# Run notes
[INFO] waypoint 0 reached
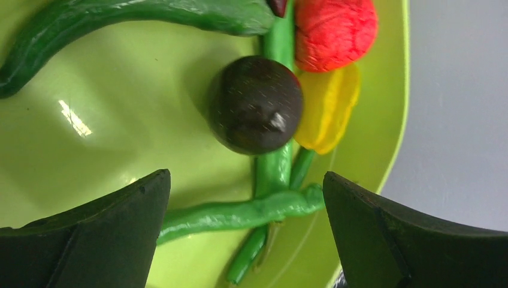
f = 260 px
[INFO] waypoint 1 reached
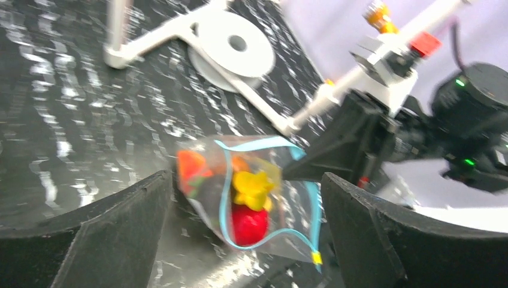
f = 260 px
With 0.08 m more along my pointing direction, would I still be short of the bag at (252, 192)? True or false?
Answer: True.
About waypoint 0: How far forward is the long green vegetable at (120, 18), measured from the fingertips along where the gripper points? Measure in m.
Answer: 0.045
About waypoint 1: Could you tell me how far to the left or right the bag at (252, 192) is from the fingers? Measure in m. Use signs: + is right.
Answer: 0.006
